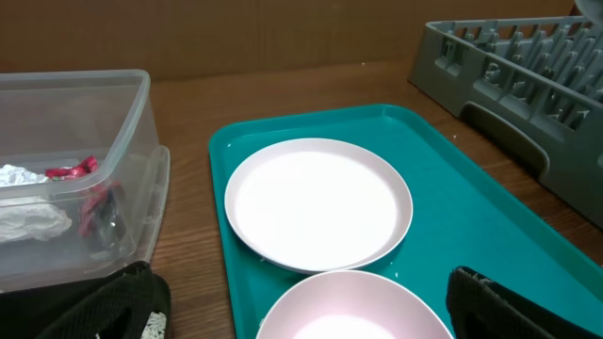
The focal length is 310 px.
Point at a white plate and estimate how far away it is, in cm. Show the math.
Location: (318, 203)
Opposite edges: (227, 214), (408, 194)
Span in pixels = sqrt((408 - 227)^2 + (214 - 194)^2) = 182 px
True span ≈ 18.1 cm
Distance = focal length * true span / span in pixels = 310 * 18.1 / 182 = 30.8 cm
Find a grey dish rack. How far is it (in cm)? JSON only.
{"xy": [510, 72], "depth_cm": 39.7}
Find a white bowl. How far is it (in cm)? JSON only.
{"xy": [344, 304], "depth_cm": 21.4}
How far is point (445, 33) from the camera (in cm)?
49.9
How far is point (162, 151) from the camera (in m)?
0.37
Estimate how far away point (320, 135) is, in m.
0.43
